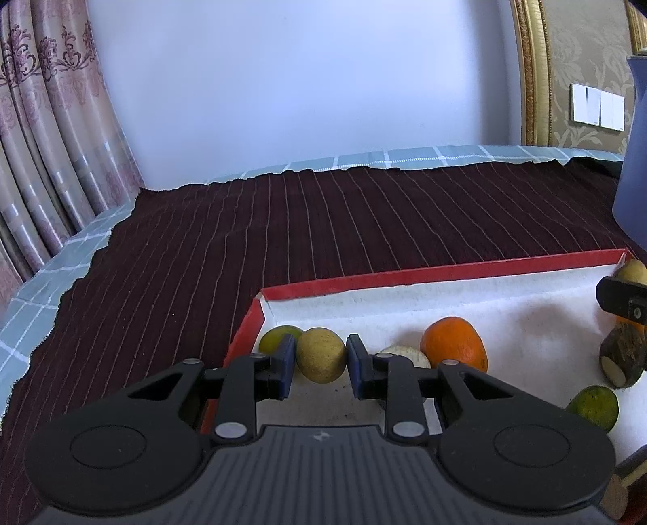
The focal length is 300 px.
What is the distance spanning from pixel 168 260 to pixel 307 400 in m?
0.265

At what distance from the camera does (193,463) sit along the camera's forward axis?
47mm

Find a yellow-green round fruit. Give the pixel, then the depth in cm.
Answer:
(322,354), 13.4 cm

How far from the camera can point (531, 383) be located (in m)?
0.142

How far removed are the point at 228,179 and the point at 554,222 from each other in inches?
20.94

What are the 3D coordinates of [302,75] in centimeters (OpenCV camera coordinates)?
(-4.6, -48.3, 64.4)

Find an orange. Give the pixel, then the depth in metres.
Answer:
[454, 343], 0.140 metres

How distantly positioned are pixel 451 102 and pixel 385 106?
165 millimetres

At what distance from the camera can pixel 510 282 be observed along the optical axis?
0.187m

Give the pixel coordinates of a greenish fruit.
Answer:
(275,338)

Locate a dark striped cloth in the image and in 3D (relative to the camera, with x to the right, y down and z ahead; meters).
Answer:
(283, 226), at (-0.042, -0.048, 0.345)

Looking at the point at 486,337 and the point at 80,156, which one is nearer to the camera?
the point at 486,337

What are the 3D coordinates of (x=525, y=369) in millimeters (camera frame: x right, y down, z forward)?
(128, 63, 150)

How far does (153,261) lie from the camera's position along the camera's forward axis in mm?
351

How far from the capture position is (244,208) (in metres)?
0.411

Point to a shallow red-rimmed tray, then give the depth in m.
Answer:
[441,274], 0.193 m

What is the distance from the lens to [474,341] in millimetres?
139

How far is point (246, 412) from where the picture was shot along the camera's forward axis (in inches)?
2.67

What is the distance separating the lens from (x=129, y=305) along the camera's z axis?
28.7cm

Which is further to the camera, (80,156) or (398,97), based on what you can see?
(80,156)

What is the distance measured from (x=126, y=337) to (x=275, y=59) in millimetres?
711

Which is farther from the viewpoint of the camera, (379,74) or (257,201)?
(379,74)
